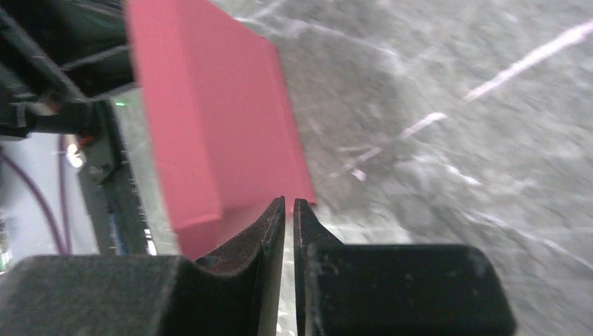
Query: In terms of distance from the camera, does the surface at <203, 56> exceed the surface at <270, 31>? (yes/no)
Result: no
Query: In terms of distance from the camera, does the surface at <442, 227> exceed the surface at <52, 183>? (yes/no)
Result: no
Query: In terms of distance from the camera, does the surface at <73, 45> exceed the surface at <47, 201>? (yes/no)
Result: no
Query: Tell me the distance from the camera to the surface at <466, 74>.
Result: 16.8 cm
